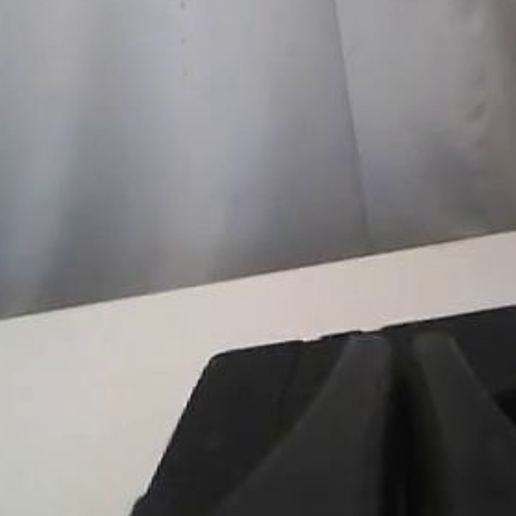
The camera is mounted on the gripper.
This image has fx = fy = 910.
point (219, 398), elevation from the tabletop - 0.051 m.
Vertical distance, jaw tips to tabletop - 0.265 m.
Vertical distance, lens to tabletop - 0.344 m.
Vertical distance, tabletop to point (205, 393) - 0.052 m.
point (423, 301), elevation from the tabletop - 0.000 m.
